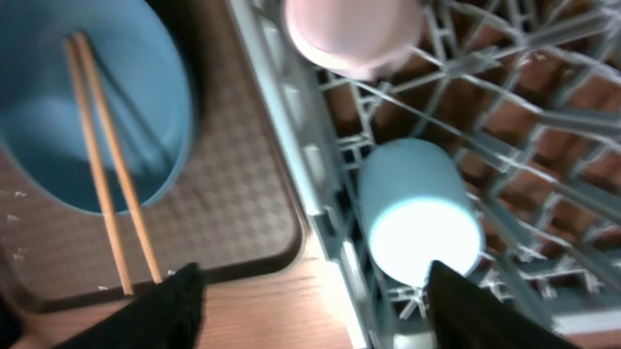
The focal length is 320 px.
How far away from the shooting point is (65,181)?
299mm

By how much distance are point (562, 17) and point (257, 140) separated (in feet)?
0.774

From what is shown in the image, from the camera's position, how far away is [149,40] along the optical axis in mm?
274

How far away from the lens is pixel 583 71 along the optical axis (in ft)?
0.665

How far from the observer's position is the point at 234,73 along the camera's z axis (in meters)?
0.270

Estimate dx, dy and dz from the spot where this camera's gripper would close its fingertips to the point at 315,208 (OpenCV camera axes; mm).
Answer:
(5, -14, 86)

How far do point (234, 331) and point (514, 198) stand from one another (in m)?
0.308

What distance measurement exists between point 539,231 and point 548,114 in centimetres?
8.9

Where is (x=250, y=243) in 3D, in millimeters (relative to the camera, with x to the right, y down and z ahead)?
(-56, 70, 310)

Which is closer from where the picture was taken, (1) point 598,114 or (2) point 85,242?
(1) point 598,114

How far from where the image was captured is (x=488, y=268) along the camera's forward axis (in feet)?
0.877

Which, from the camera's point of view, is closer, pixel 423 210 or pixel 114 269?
pixel 423 210

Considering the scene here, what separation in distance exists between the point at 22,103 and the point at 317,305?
1.124 ft

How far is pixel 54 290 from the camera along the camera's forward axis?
1.271ft

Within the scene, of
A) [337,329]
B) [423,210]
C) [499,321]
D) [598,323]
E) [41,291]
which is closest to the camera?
[499,321]

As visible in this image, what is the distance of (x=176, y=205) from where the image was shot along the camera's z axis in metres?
0.317

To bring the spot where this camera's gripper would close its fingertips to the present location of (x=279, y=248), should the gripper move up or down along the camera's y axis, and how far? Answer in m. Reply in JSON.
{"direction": "down", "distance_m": 0.038}

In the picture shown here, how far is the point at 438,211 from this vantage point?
0.161 m

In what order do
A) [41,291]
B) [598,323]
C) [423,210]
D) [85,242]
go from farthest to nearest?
[41,291] > [85,242] > [598,323] > [423,210]

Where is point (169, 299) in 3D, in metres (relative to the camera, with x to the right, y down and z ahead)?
(-0.032, 0.029, 0.071)

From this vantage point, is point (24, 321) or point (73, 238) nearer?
point (73, 238)

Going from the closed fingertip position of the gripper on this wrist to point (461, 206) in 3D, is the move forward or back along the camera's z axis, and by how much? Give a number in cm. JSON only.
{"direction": "forward", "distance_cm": 6.7}

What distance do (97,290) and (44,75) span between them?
0.245m

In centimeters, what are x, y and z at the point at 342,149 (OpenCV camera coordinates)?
(2.8, -1.9, 25.3)

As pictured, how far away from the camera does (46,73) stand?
297mm

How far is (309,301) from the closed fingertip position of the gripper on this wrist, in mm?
241

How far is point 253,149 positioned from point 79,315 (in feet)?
1.088
